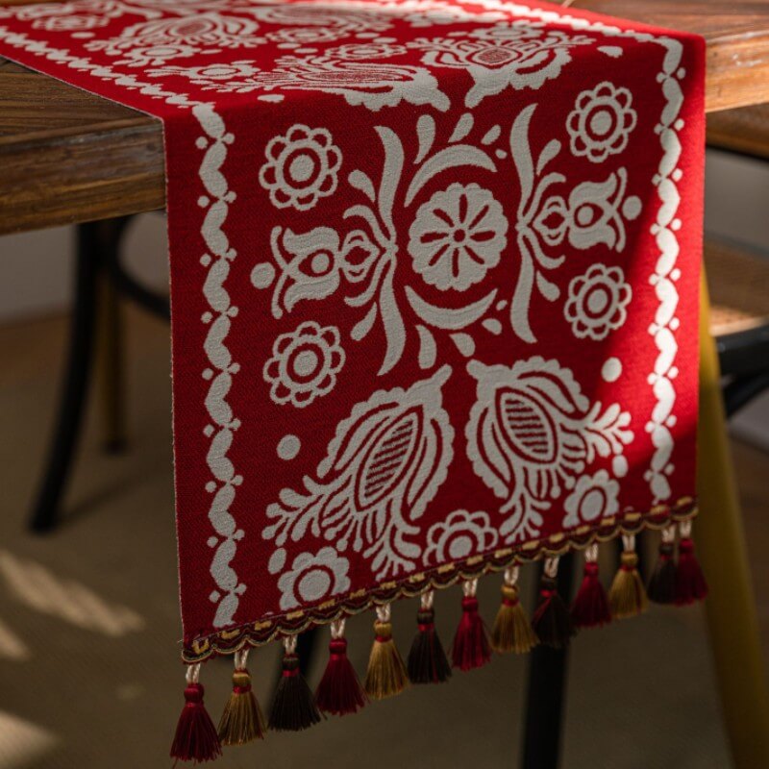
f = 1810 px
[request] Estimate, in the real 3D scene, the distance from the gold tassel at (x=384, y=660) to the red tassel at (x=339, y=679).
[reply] 3.1 cm
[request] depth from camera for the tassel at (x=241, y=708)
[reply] 107.0 cm
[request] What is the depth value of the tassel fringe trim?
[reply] 113.1 cm
